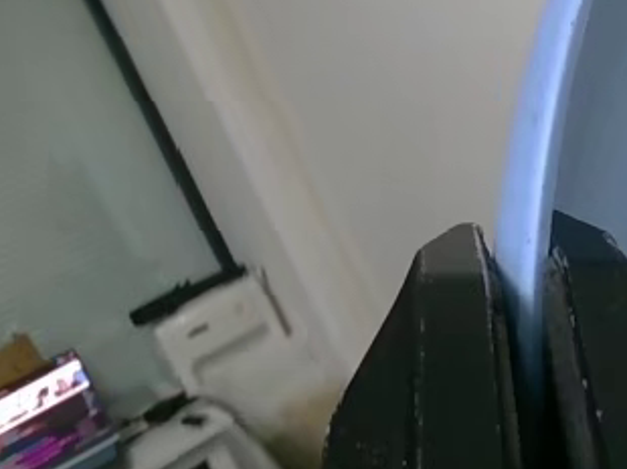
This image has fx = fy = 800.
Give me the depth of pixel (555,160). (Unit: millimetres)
It's roughly 79 millimetres from the lens.

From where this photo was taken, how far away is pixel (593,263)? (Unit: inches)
Around 2.9 inches.

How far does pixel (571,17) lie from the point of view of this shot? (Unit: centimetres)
About 8.2 centimetres.

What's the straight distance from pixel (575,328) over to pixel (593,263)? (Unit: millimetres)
approx 8 millimetres

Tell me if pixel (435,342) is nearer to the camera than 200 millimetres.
yep

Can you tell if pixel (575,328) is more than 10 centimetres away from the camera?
nope

